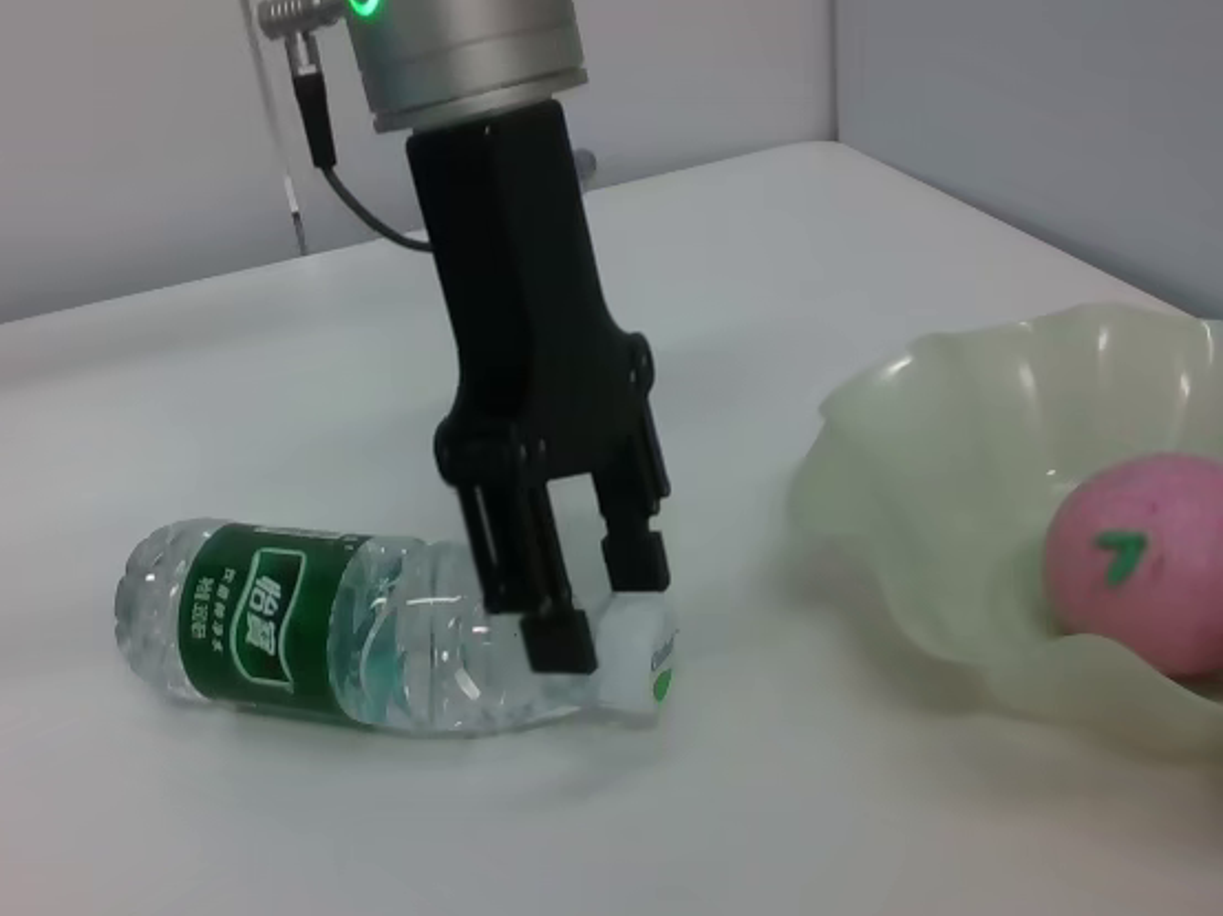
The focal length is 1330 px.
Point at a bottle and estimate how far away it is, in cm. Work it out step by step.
Location: (303, 625)
Edges: (115, 600), (672, 667)
Size in the image = sqrt((672 - 115)**2 + (667 - 600)**2) = 561 px
Physical size ~ 18.2 cm
Depth = focal length * physical size / size in the image = 1330 * 18.2 / 561 = 43.1 cm
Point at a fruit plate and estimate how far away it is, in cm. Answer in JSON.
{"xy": [945, 460], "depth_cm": 47.4}
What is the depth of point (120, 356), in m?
0.72
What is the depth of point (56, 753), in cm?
44.3
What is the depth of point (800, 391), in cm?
58.9
